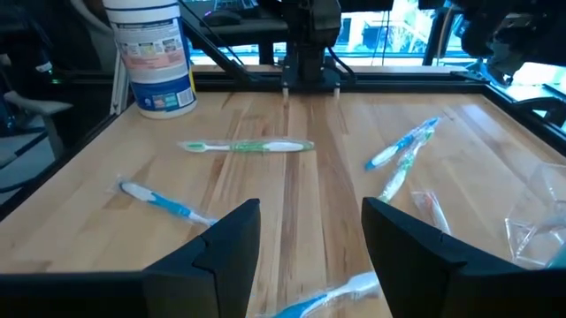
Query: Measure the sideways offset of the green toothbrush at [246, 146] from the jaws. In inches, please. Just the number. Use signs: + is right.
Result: -2.9
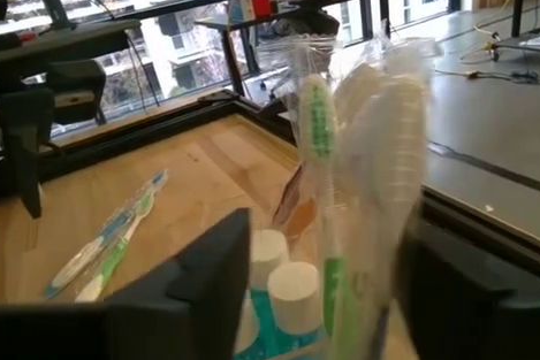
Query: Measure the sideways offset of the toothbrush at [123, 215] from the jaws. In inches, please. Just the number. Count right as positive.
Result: -7.2
